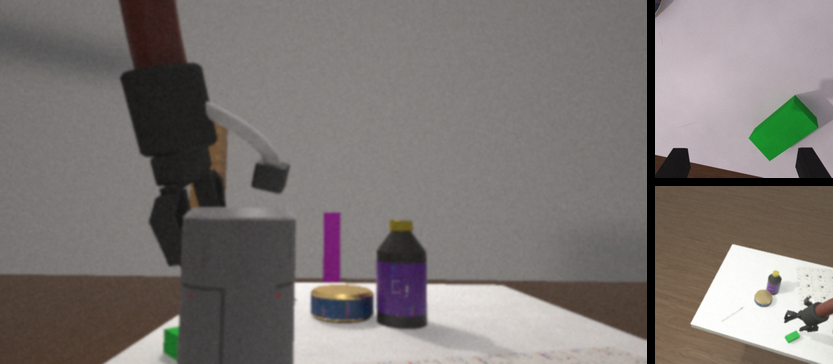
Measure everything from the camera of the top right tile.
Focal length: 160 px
(1) which way to nudge the arm for the block, left or right
Solution: From what I can see, right.
(2) From the tips of the fingers, how far forward along the approach axis is the block?
Solution: That'd be 4.5 cm.
